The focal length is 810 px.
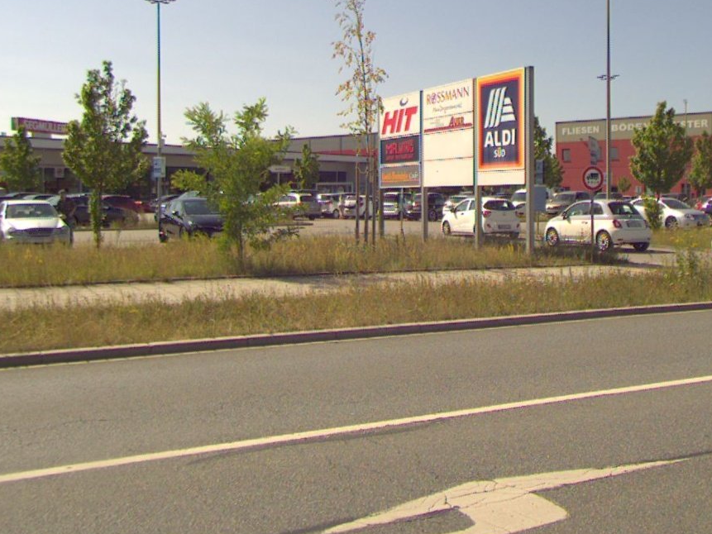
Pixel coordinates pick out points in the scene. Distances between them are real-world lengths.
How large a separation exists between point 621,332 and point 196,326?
4.84 m

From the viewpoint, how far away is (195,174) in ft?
52.2

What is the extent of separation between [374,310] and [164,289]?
3.75m

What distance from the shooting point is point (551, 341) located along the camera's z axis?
8.60 metres

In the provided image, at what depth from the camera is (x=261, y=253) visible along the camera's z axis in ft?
51.3

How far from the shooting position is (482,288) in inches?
454

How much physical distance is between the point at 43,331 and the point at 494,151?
46.3 ft

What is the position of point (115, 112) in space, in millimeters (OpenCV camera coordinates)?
(-6222, -3872, 21108)

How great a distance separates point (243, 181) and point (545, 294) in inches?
256

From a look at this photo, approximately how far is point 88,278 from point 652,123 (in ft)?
76.2

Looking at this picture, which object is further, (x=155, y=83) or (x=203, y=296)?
(x=155, y=83)

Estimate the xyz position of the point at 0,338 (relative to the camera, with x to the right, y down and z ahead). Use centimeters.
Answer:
(-353, 67, 832)

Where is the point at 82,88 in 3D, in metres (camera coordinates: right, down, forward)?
(-7.00, -4.42, 20.81)

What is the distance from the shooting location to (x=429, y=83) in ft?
76.5

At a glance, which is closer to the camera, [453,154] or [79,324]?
[79,324]

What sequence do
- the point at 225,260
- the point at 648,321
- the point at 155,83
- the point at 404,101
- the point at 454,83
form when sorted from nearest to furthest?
the point at 648,321, the point at 225,260, the point at 454,83, the point at 404,101, the point at 155,83

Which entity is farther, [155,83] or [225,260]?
[155,83]

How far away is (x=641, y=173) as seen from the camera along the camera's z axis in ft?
101

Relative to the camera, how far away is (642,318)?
1051cm

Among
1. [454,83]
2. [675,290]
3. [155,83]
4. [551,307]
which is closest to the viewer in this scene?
[551,307]

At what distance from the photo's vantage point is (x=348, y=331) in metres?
9.65

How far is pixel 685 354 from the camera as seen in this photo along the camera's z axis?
7.88m

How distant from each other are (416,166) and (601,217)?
5.62m
